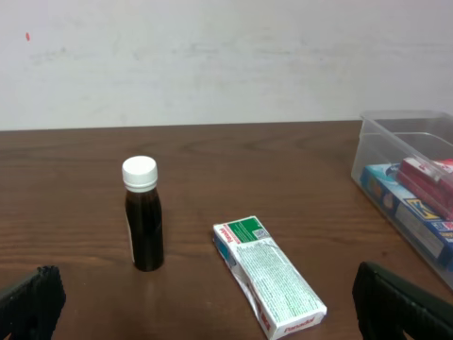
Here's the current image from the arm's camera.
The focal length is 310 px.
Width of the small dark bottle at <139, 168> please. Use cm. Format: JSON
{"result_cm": 3.0}

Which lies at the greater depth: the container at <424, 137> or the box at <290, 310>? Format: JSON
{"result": "container"}

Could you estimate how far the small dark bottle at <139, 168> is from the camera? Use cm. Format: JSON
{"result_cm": 25.8}

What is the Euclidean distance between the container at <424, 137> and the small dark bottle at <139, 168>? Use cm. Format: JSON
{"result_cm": 40.8}

